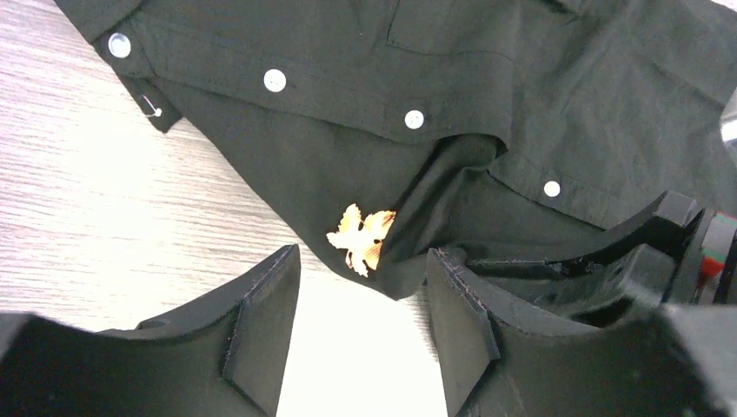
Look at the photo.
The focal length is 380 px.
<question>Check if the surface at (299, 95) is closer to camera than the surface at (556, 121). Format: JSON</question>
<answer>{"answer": true}</answer>
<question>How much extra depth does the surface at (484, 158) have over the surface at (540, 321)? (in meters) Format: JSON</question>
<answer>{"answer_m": 0.162}</answer>
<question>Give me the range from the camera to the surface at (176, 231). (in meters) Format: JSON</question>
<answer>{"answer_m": 0.230}</answer>
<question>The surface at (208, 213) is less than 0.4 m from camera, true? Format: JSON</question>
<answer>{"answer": true}</answer>
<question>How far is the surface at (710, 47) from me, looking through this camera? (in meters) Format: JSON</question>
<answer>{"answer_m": 0.330}</answer>
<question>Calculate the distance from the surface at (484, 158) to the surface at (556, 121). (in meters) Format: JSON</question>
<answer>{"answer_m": 0.086}</answer>
